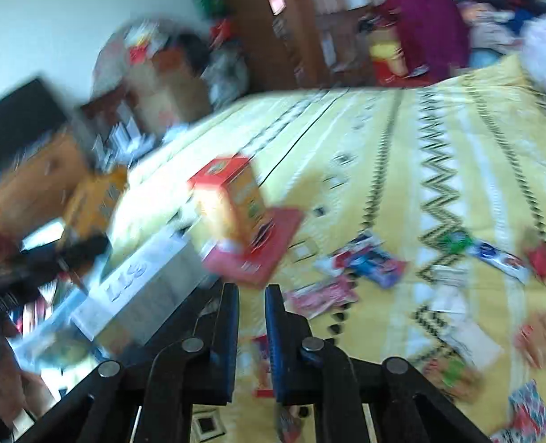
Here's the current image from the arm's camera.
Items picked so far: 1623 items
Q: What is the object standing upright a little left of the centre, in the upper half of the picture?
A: It is a small red and yellow box.
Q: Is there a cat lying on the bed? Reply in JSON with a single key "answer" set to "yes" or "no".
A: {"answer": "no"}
Q: is the camera less than 90 cm away from the point at <248, 18>
Return a boolean.
A: false
Q: What's the z-distance of the point at <108, 331> from the camera? I need it in centimeters. A rough figure will do. Tell me briefly.
A: The depth of the point at <108, 331> is 21 cm.
Q: Depth estimate for the flat red packet at pixel <265, 247>, please. I need it in centimeters. A rough figure will do. Use a full sentence.
A: In camera coordinates, the flat red packet at pixel <265, 247> has a depth of 43 cm.
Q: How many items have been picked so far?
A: 1623 items
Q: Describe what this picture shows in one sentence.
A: A black gripper reaches over a bed with a pale yellow patterned cover, which has small packets and boxes scattered on it and more clutter behind.
Q: In terms of distance to the camera, which is greater: the point at <416, 263> or the point at <279, 51>? Use a full sentence.
A: Of the point at <416, 263> and the point at <279, 51>, the more distant from the viewpoint is the point at <279, 51>.
